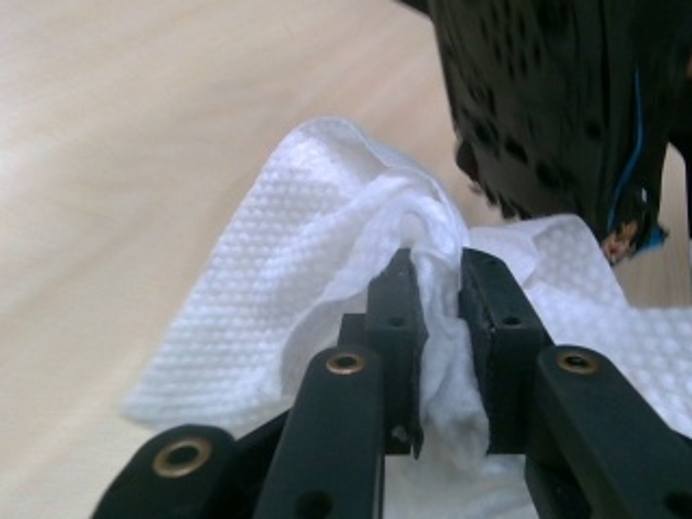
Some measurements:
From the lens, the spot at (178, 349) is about 12.4 centimeters away.
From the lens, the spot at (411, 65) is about 31.9 centimeters away.
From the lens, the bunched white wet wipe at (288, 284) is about 12.5 centimeters away.
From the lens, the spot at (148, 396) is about 12.4 centimeters away.
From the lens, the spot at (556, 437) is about 5.8 centimeters away.
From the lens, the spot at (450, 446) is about 7.8 centimeters away.
